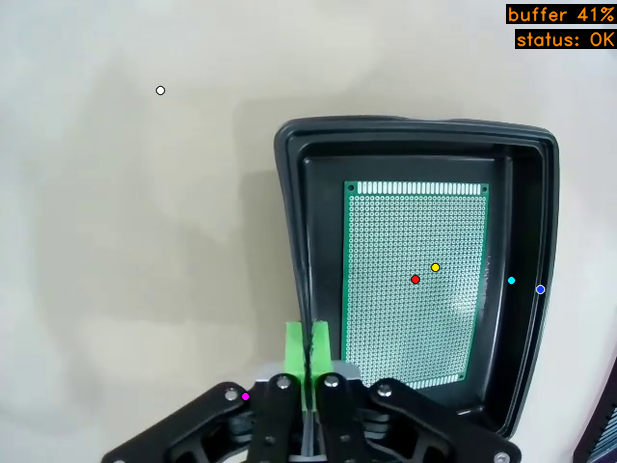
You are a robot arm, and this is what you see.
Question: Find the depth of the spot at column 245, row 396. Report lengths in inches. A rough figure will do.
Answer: 4 in

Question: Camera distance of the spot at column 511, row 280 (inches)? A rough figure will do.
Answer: 7 in

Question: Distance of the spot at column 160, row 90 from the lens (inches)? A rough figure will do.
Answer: 6 in

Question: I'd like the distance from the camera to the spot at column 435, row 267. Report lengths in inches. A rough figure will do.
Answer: 7 in

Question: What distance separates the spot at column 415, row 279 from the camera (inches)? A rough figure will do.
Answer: 7 in

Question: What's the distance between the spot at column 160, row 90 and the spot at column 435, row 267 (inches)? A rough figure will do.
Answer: 6 in

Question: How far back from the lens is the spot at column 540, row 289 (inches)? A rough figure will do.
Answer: 6 in

